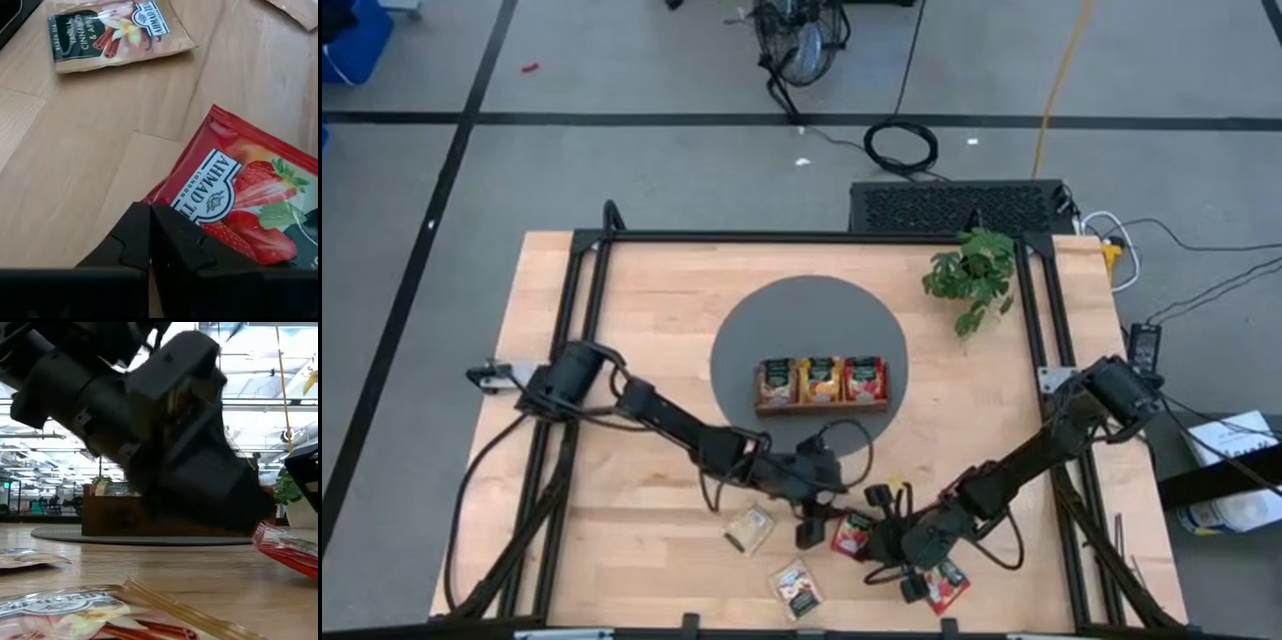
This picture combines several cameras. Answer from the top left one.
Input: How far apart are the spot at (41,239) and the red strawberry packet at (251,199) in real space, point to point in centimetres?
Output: 8.9 centimeters
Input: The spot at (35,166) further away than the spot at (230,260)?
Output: Yes
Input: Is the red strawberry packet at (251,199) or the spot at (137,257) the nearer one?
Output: The spot at (137,257)
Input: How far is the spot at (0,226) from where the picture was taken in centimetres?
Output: 11.4 centimeters
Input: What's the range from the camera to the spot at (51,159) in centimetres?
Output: 13.3 centimeters
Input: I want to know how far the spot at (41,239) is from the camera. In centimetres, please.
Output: 11.4 centimeters
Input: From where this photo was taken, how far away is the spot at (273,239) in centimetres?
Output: 11.6 centimeters
